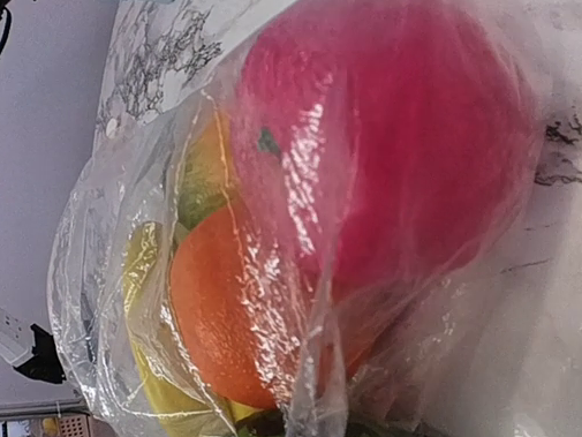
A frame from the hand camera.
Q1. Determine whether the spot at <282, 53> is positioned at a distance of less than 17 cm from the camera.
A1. Yes

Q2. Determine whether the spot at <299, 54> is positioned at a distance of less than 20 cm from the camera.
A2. Yes

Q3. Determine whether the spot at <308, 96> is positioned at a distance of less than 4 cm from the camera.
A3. No

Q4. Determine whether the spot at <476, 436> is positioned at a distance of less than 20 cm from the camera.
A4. Yes

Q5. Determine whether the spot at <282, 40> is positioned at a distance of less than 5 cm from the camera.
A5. No

